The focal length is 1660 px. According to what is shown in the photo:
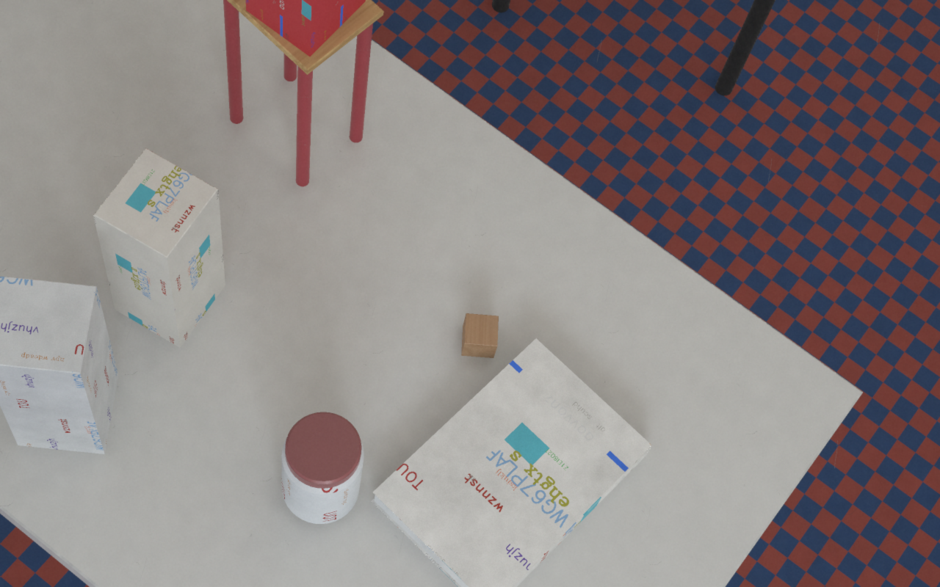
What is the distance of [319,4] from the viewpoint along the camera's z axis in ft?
4.27

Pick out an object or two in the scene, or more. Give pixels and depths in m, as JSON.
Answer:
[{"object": "jar", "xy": [322, 467], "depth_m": 1.327}]

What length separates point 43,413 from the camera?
1.34m

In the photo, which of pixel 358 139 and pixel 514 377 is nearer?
pixel 514 377

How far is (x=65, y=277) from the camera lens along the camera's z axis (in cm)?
149.1

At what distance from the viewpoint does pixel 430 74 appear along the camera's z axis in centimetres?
258.9

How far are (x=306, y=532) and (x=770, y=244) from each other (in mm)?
1292

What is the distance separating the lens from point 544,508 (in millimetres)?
1421

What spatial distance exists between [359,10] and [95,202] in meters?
0.33

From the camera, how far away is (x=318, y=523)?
1.42m

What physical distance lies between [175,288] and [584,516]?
0.40 m

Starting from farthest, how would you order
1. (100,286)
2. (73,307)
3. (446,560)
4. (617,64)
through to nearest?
(617,64), (100,286), (446,560), (73,307)

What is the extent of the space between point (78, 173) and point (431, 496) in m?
0.45

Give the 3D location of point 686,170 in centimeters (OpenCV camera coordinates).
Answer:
(33.5, -19.0, 256.6)

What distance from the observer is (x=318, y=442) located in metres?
1.33

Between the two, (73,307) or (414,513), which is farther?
(414,513)

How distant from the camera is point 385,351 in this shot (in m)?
1.49

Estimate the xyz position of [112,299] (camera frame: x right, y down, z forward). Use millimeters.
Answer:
(-315, 6, 1462)
